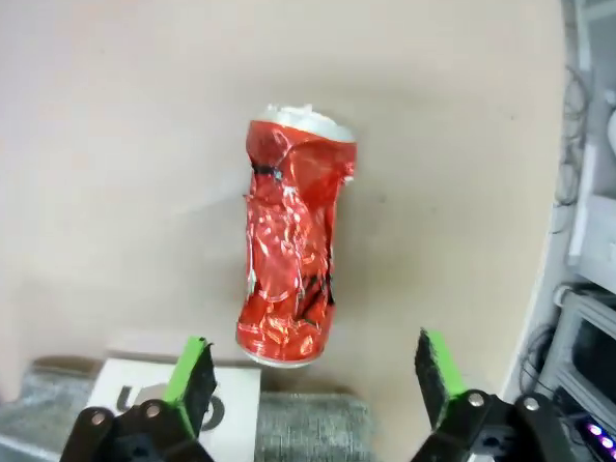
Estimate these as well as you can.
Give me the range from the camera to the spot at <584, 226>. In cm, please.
I'd estimate 111.5 centimeters.
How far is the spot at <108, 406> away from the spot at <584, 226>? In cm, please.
About 146.4 centimeters, straight-line.
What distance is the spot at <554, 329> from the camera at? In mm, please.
1220 millimeters from the camera.
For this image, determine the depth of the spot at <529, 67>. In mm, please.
Close to 207 millimeters.
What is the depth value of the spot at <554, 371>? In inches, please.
Close to 44.1 inches.
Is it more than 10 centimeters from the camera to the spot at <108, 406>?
Yes.
